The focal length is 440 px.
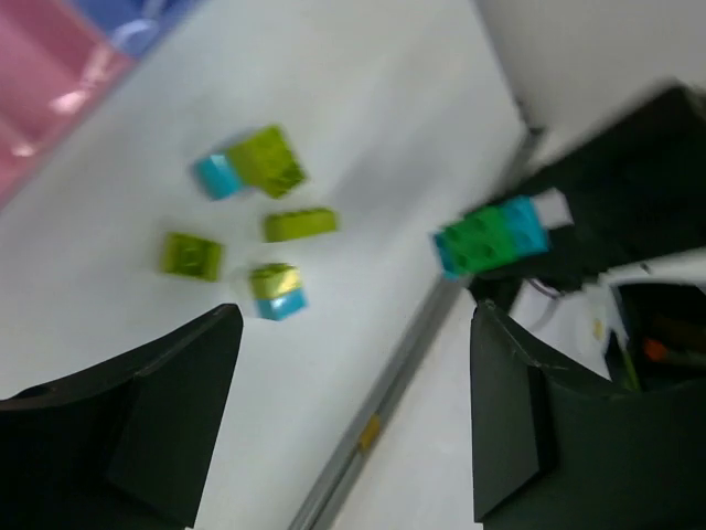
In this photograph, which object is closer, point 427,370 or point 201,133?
point 201,133

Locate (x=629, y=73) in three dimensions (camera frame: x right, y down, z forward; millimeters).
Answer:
(416, -294, 644)

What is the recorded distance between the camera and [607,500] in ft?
0.190

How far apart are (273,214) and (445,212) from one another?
0.265m

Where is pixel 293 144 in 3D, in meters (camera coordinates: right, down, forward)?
(-0.056, -0.119, 0.413)

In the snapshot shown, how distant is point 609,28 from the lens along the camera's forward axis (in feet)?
2.019

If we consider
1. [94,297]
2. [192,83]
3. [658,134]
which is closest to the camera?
[658,134]

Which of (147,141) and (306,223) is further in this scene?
(306,223)

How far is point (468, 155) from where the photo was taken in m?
0.611

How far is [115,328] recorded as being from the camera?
1.012ft

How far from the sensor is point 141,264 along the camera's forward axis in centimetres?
32.1

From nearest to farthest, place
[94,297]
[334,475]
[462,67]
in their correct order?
1. [94,297]
2. [334,475]
3. [462,67]

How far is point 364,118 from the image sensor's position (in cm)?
47.5

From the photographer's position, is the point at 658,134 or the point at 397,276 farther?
the point at 397,276

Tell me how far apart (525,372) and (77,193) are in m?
0.310

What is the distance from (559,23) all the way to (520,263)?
0.574 meters

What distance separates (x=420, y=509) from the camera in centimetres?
53.4

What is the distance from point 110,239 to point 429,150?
0.387 meters

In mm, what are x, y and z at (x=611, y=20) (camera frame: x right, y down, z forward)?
(367, -352, 607)

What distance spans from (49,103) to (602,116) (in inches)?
30.06

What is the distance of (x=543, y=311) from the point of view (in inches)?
29.70

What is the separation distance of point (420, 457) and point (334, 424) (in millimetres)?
153

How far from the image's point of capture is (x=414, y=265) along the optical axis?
53.0 cm
